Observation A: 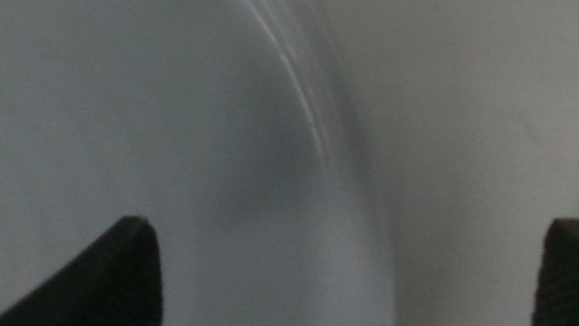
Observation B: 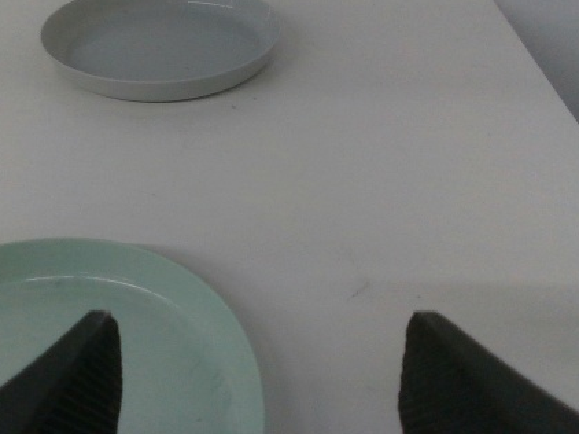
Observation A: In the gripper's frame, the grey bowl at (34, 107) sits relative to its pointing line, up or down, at 1.8 centimetres up.
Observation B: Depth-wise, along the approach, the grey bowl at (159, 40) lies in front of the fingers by 42.7 centimetres.
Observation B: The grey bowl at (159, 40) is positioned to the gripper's left.
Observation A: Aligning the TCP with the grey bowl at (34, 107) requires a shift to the left.
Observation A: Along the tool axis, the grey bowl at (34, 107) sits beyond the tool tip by 2.7 centimetres.
